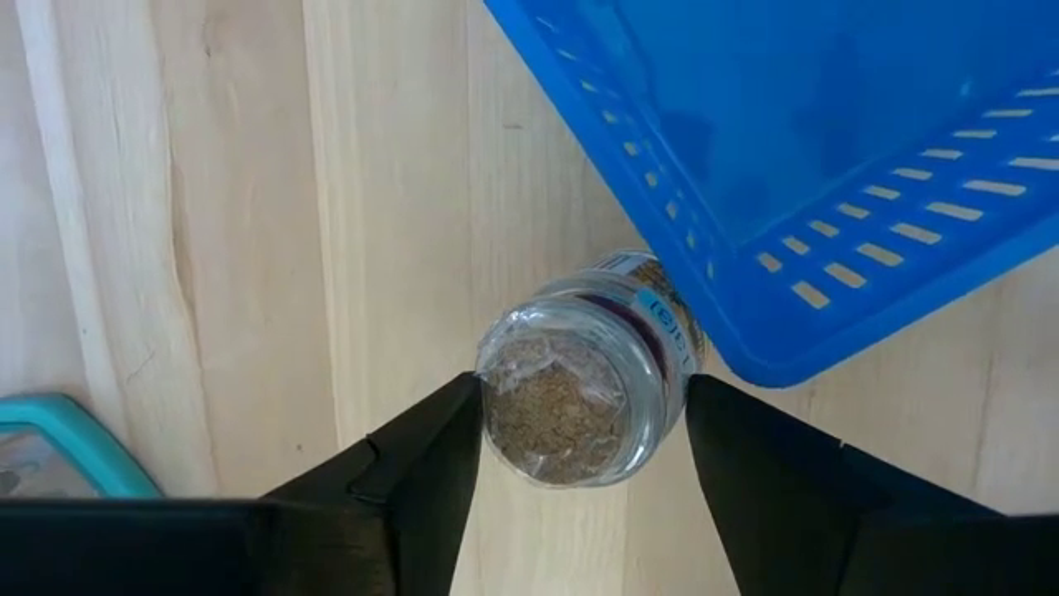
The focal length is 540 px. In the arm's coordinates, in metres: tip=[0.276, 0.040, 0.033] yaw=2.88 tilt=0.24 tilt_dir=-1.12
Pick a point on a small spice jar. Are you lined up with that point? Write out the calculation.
Small spice jar: at (578, 389)
Spot straight below the gripper: (584, 397)
Gap right in the picture: about 0.000 m
Gap up in the picture: about 0.006 m
Picture right, in the arm's axes = (cos(yaw), sin(yaw)) = (cos(2.88), sin(2.88)) = (-0.966, 0.259)
Picture up, in the arm's axes = (-sin(yaw), cos(yaw)) = (-0.259, -0.966)
Move = gap right * picture right + gap up * picture up = 0.000 * (-0.966, 0.259) + 0.006 * (-0.259, -0.966) = (-0.002, -0.006) m
Goal = tip + move = (0.276, 0.040) + (-0.002, -0.006) = (0.274, 0.034) m
Distance to move = sqrt((-0.002)^2 + (-0.006)^2) = 0.006 m
Lined up (within 0.02 m)? 0.006 < 0.02, so yes
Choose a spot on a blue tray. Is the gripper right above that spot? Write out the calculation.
Blue tray: at (861, 149)
Spot straight below the gripper: (584, 397)
Gap right in the picture: about 0.066 m
Gap up in the picture: about 0.052 m
Picture right, in the arm's axes = (cos(yaw), sin(yaw)) = (cos(2.88), sin(2.88)) = (-0.966, 0.259)
Picture up, in the arm's axes = (-sin(yaw), cos(yaw)) = (-0.259, -0.966)
Move = gap right * picture right + gap up * picture up = 0.066 * (-0.966, 0.259) + 0.052 * (-0.259, -0.966) = (-0.077, -0.033) m
Goal = tip + move = (0.276, 0.040) + (-0.077, -0.033) = (0.199, 0.007) m
Distance to move = sqrt((-0.077)^2 + (-0.033)^2) = 0.084 m
Lined up (within 0.02 m)? 0.084 >= 0.02, so no
